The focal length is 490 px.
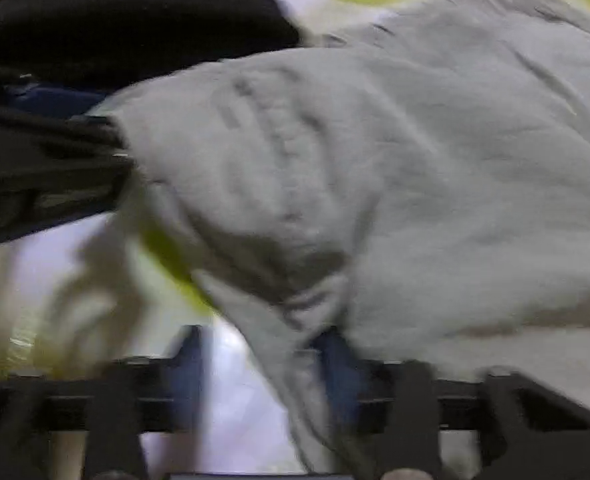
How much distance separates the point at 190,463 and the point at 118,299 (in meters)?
0.066

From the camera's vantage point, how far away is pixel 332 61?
0.190 m

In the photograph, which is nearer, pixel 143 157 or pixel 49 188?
pixel 49 188

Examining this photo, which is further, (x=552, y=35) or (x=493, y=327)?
(x=552, y=35)

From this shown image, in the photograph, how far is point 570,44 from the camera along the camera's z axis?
11.49 inches

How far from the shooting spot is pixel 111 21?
0.234 meters

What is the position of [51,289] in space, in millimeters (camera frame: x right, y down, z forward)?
(-99, 21, 183)

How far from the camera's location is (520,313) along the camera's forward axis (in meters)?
0.161

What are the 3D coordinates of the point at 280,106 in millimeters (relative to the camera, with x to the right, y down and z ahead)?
(-5, -49, 178)

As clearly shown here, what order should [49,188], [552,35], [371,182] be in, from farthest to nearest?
[552,35]
[371,182]
[49,188]

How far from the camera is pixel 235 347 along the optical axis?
0.504 feet

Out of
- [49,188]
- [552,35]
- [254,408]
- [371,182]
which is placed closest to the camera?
[49,188]

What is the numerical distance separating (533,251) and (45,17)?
0.872 feet

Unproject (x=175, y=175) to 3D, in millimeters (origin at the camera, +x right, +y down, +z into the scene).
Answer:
(-43, -23, 173)

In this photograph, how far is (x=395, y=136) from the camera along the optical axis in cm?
17.8

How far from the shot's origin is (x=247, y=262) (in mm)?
154

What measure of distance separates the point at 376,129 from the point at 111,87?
0.156m

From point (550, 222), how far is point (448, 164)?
50 mm

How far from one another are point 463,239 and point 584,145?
0.082m

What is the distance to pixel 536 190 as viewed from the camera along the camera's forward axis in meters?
0.187

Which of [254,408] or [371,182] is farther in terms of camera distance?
[371,182]

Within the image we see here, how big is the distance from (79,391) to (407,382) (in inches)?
2.34

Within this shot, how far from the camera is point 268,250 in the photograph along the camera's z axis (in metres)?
0.150
